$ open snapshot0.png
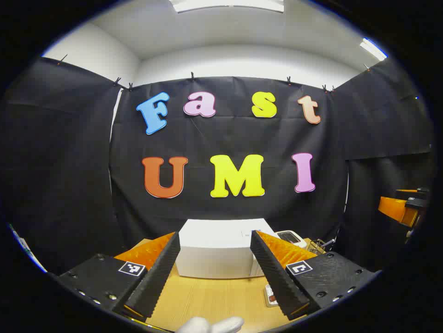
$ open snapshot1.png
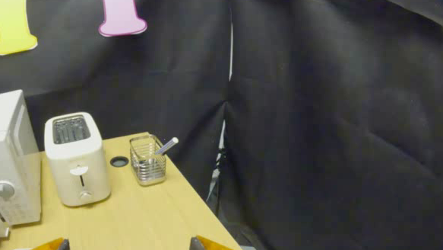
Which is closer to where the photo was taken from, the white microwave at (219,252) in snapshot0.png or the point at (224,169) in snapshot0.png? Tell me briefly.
The white microwave at (219,252) in snapshot0.png is closer.
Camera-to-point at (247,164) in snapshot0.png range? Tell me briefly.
Roughly 88.2cm from the viewpoint.
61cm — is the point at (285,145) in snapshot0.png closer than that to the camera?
no
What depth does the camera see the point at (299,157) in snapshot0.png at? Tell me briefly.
I'd estimate 85.8cm.
